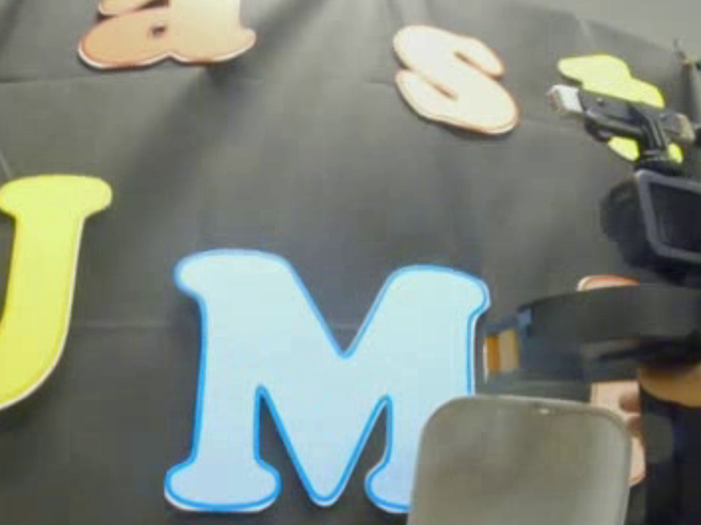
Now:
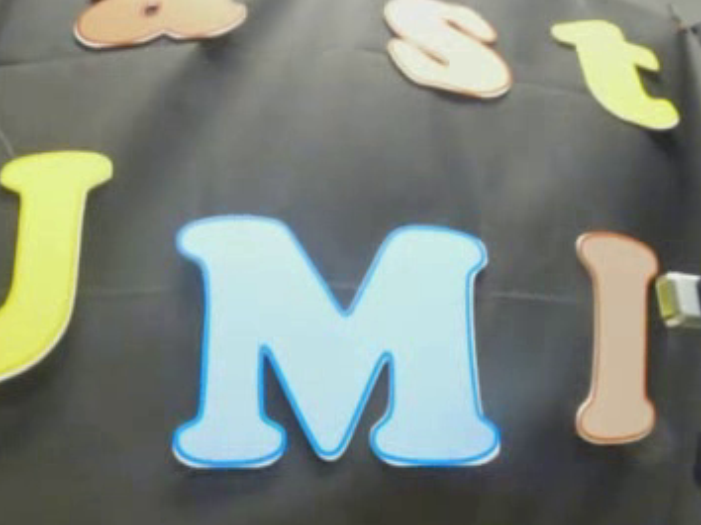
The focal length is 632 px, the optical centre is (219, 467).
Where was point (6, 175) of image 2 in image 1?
[2, 197]
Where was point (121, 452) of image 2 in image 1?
[111, 491]
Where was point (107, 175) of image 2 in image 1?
[106, 202]
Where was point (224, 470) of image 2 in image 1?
[216, 513]
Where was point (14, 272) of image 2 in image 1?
[7, 299]
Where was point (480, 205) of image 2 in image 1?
[483, 245]
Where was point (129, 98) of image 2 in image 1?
[132, 122]
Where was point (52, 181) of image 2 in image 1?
[49, 205]
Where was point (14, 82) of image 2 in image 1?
[15, 100]
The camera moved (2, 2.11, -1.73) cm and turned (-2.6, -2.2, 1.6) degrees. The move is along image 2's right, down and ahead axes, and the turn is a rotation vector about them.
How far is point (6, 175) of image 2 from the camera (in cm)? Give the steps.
Match in image 1: (2, 197)
Lens distortion: too large to triangulate
Estimated depth ≈ 70.3 cm
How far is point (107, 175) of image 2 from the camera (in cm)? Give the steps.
Match in image 1: (106, 202)
Lens distortion: too large to triangulate
Estimated depth ≈ 71.3 cm
